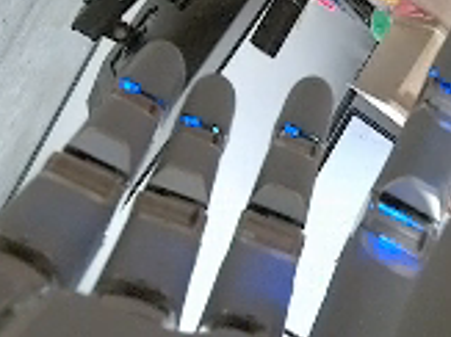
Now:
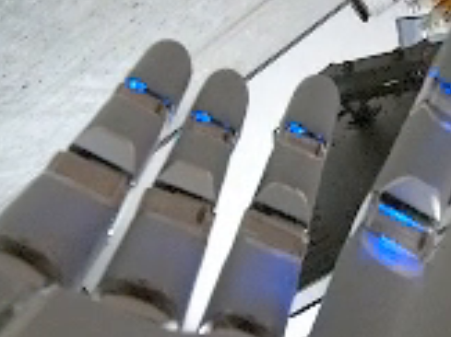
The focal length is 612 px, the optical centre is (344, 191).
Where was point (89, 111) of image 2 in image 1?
out of view
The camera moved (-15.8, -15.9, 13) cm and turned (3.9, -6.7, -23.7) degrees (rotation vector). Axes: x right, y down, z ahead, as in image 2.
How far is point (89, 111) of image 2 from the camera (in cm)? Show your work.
In image 1: out of view, so can't triangulate
Estimated depth ≈ 135.3 cm
